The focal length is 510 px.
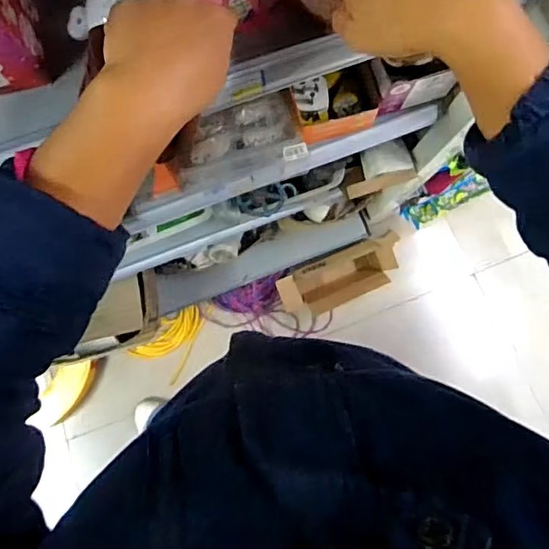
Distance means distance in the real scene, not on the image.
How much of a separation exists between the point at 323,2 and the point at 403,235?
3.899ft

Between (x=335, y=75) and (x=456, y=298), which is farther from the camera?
(x=456, y=298)

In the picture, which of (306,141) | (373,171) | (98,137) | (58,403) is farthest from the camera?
(58,403)

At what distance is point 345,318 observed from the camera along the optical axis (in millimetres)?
1456

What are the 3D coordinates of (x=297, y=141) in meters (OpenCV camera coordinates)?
(0.029, -0.171, 0.629)

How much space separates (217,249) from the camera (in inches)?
47.34

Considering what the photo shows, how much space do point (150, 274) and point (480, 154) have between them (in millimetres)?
879

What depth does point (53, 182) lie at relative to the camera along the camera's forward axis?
273 mm

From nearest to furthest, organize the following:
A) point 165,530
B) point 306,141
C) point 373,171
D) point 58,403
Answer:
1. point 165,530
2. point 306,141
3. point 373,171
4. point 58,403

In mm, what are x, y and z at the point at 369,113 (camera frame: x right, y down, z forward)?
(126, -215, 652)

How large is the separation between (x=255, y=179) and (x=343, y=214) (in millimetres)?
535

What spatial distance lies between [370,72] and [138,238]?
0.513 m

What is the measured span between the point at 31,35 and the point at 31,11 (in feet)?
0.092

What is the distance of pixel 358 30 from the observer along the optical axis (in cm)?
31.8

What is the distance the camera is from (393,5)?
297 millimetres

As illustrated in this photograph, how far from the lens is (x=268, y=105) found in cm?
64.3

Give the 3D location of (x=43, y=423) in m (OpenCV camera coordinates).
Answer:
(-0.565, 0.341, 1.367)

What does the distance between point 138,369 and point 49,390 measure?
0.230 meters

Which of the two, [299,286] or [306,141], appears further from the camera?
[299,286]

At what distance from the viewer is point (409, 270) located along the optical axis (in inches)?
61.23

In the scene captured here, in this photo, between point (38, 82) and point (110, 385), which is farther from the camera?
point (110, 385)

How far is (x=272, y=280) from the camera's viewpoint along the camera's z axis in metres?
1.439

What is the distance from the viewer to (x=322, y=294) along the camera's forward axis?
1421mm
